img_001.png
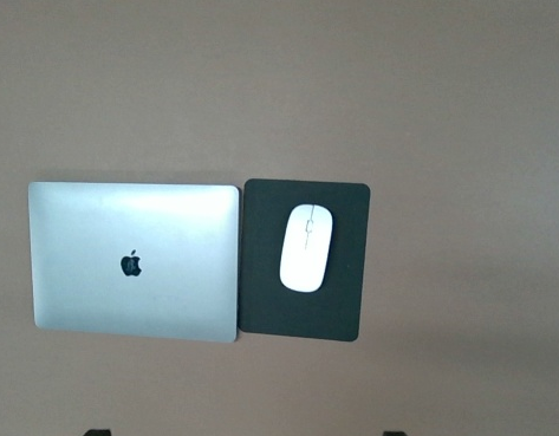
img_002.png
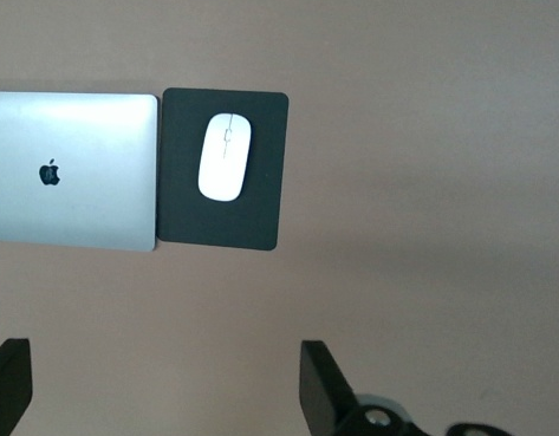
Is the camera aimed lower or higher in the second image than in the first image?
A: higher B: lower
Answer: B: lower
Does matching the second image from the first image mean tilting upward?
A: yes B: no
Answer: B: no
